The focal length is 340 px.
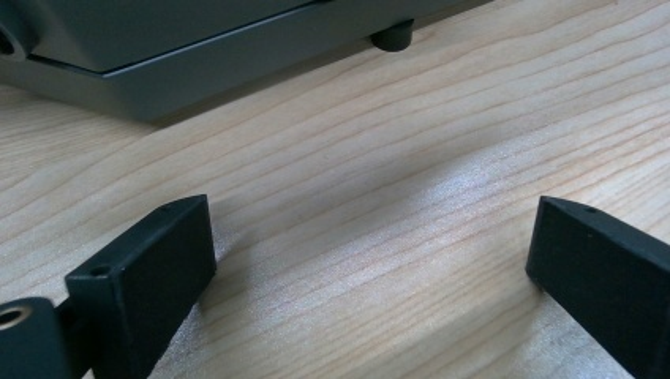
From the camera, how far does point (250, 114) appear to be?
12.6cm

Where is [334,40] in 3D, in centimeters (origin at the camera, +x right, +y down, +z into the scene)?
(0.0, -5.4, 12.5)

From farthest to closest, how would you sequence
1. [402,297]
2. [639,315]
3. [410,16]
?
[410,16]
[402,297]
[639,315]

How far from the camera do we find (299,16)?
0.360ft

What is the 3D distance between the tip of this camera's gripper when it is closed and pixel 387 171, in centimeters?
1.5

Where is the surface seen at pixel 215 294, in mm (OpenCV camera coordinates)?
(-30, 27, 88)

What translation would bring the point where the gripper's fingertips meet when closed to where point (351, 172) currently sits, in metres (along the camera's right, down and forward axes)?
(-0.005, -0.012, 0.003)

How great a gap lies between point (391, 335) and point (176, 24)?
10.3 centimetres

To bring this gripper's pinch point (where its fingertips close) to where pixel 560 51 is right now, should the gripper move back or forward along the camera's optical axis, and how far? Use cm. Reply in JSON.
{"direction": "forward", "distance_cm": 3.2}

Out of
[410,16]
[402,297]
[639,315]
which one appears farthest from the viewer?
[410,16]

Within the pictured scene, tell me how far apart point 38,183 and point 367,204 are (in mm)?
108

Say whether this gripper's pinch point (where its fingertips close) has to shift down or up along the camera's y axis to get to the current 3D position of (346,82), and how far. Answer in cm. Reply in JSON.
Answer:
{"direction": "up", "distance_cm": 4.8}

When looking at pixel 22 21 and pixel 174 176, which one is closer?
pixel 22 21

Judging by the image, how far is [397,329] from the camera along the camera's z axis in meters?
0.09

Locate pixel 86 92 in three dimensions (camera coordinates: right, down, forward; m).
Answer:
(-0.076, -0.030, 0.104)

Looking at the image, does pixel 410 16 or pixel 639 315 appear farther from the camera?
pixel 410 16

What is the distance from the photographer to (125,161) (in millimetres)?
116

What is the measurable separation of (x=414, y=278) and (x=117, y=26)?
104 millimetres

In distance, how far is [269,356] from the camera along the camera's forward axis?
89 mm

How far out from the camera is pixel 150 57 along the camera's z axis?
96 millimetres

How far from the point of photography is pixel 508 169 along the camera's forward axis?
0.380ft

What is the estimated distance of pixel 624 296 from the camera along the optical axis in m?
0.06

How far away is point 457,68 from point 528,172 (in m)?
0.05

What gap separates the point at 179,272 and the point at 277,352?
0.121 ft

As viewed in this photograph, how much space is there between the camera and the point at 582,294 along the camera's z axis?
0.07 meters

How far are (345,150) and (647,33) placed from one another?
0.15m
